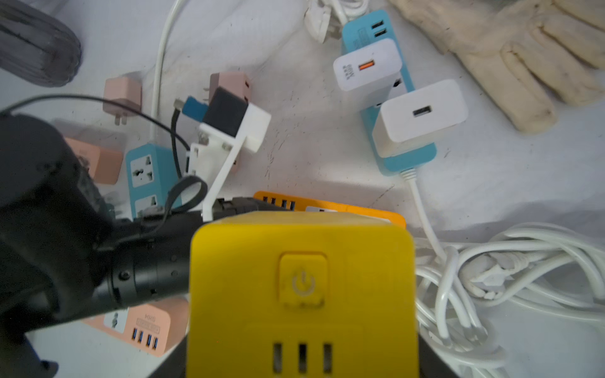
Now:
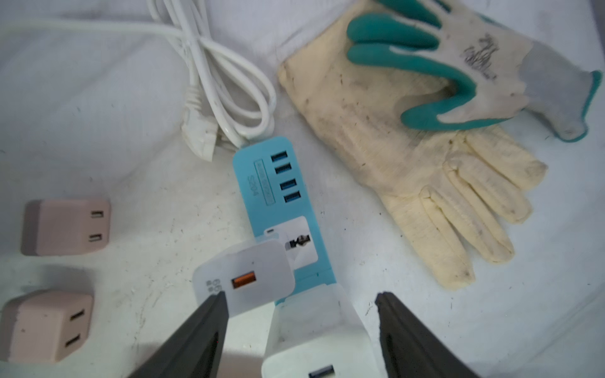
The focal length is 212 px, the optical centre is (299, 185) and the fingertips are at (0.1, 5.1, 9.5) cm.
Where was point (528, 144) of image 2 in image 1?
out of view
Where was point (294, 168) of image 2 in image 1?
[388, 32]
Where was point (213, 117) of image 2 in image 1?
[327, 5]
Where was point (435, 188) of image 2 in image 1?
[517, 41]
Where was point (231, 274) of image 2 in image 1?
[358, 62]
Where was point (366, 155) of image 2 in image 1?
[450, 22]
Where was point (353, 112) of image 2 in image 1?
out of view
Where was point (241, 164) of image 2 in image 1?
[348, 32]
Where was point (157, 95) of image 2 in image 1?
[281, 8]
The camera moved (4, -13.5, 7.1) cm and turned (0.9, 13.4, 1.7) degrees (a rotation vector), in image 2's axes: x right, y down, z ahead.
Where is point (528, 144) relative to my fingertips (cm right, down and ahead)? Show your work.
Match in image 1: out of view, so can't triangulate
Depth by eye ≈ 20.2 cm
Right of the camera ≈ 21.9 cm
Down from the camera ≈ -3.6 cm
Offset = (right, down, depth) − fingertips = (21.9, -3.6, 20.2) − (0.1, 5.1, 9.5) = (21.8, -8.7, 10.7) cm
Between the fingers? no
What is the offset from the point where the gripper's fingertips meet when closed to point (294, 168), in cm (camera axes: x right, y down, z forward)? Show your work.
Match in image 1: (388, 32)
Lens distortion: small, but non-square pixels can throw off triangulation
Depth by eye ≈ 16.7 cm
Right of the camera = (x − centre x) × depth ÷ focal length = (294 − 299) × 16.7 ÷ 212 = -0.4 cm
Down from the camera = (y − centre y) × depth ÷ focal length = (168 − 185) × 16.7 ÷ 212 = -1.3 cm
Offset = (right, down, depth) − fingertips = (-0.4, -1.3, 16.7) − (0.1, 5.1, 9.5) = (-0.5, -6.4, 7.2) cm
Between the fingers? no
